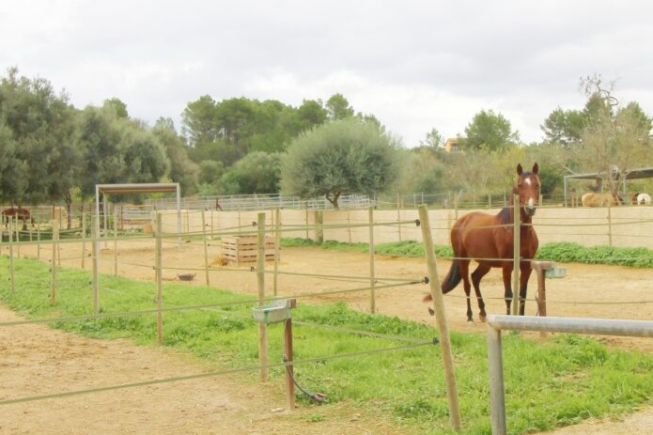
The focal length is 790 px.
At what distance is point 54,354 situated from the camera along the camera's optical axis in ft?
28.4

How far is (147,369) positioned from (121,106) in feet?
233

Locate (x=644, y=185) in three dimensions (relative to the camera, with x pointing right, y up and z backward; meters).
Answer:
(15.36, 1.54, -37.41)

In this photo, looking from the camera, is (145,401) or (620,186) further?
(620,186)

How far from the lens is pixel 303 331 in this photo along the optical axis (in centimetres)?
884

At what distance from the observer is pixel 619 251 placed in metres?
17.2

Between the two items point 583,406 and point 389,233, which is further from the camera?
point 389,233

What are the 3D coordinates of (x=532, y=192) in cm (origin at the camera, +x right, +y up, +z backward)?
(244, 30, -920)

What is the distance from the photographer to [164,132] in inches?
2037

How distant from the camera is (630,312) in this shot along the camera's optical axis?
995 centimetres

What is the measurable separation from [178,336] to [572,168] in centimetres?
3417

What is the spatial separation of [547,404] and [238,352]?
3.54 metres

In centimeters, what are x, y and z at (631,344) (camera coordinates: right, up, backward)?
(296, -123, -747)

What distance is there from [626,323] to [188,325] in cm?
798

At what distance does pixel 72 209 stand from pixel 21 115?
6555mm

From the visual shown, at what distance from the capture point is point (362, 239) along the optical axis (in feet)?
90.5

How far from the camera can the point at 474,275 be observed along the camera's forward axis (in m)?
10.4

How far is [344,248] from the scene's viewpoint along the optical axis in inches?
1027

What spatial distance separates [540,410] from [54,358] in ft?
17.9

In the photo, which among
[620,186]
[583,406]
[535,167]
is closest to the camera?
[583,406]

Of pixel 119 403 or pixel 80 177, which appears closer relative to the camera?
pixel 119 403

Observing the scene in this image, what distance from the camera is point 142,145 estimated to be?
43.5m

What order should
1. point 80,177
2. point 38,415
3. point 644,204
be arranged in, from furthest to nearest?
point 80,177, point 644,204, point 38,415
